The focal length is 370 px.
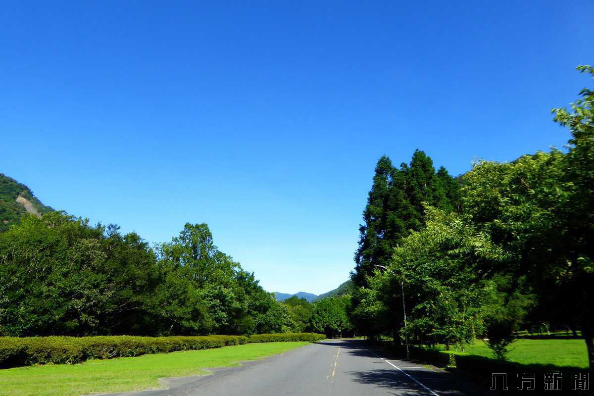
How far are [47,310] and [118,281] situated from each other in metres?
9.30

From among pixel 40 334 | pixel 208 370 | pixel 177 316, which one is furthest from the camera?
pixel 177 316

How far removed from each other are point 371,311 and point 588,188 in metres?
37.9

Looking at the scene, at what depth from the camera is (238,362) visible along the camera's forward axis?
26.6 meters

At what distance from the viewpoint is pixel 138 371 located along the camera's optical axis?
62.8 feet

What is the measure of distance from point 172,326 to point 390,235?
108ft

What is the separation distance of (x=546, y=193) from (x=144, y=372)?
18801 millimetres

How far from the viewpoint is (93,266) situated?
124 ft

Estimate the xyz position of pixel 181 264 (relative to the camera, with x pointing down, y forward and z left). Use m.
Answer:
(11.51, 64.44, 20.05)

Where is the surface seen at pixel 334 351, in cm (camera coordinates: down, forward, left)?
(1758, 4231, -433)

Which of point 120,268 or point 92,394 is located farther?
point 120,268

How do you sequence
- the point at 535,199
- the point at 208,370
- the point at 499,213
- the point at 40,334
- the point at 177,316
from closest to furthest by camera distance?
the point at 535,199 → the point at 499,213 → the point at 208,370 → the point at 40,334 → the point at 177,316

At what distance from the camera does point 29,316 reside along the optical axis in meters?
27.9

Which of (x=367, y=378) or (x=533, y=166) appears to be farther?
(x=367, y=378)

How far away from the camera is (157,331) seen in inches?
1901

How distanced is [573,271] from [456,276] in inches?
713

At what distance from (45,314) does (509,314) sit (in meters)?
34.1

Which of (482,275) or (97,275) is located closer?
(482,275)

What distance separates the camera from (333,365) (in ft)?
79.7

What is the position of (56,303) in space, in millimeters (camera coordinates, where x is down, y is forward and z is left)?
(8845, 30953, 20155)

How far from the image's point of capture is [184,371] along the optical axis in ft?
64.7

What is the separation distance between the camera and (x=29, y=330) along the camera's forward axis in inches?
1148

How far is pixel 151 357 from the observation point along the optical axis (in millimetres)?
31344
